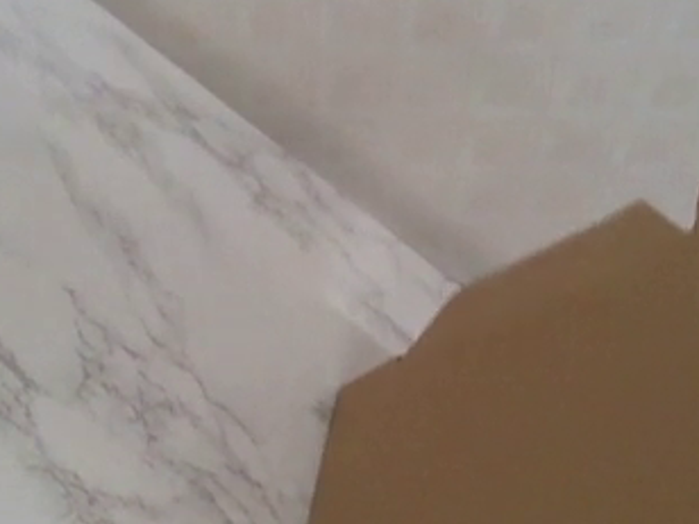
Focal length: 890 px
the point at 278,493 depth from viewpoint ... 0.44 m.
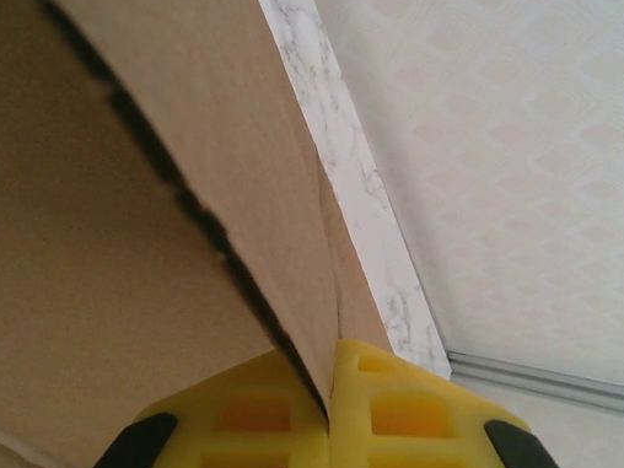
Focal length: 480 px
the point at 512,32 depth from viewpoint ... 0.32 m.
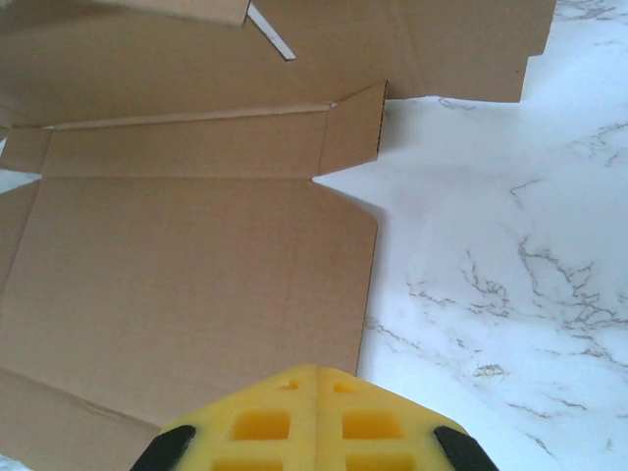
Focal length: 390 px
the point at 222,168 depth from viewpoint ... 0.26 m.
